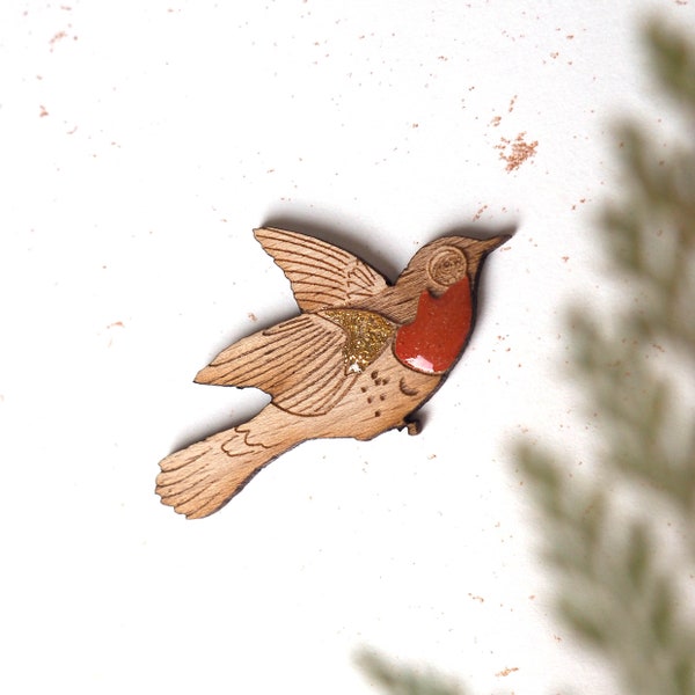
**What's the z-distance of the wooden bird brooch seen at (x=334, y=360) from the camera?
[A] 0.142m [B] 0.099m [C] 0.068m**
[A]

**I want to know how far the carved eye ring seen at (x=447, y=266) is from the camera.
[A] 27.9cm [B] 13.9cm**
[B]

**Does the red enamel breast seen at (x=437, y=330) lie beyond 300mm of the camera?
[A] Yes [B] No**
[B]

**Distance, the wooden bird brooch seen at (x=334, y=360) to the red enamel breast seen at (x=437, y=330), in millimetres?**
13mm.

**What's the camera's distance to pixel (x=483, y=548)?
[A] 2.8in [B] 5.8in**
[B]

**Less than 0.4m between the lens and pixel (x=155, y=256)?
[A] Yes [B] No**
[A]

